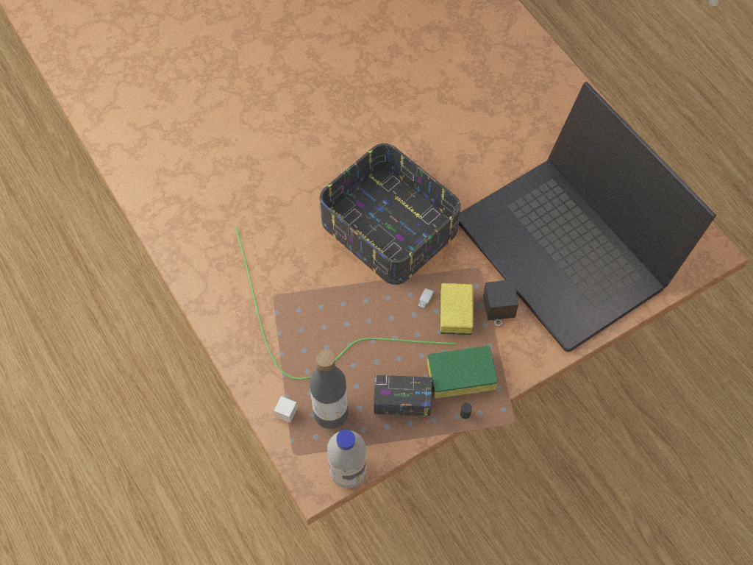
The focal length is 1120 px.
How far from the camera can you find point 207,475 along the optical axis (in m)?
2.618

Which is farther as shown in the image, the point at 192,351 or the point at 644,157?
the point at 192,351

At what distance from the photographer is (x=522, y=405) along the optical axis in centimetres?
270.0

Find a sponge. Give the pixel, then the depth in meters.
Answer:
(457, 309), 2.020 meters

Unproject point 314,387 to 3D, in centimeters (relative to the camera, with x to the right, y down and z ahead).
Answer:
(-10.1, 17.0, 182.2)

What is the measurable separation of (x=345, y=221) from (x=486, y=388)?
39.5 cm

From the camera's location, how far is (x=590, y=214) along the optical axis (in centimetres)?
214.0

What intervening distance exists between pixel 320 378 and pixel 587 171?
27.01 inches

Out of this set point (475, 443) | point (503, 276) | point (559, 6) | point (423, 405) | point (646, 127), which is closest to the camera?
point (423, 405)

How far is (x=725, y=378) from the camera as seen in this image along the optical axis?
2.733 metres

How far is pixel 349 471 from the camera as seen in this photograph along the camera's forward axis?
1.820 meters

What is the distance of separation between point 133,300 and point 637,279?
1.338 m

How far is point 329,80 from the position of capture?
90.83 inches

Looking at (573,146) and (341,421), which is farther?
(573,146)

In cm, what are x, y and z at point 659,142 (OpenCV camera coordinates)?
(77.2, -38.2, 306.3)

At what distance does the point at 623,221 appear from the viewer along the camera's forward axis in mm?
2086

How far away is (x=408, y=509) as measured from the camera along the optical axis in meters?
2.579

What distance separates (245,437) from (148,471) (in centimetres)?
23.6

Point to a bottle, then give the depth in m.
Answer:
(328,391), 1.815 m
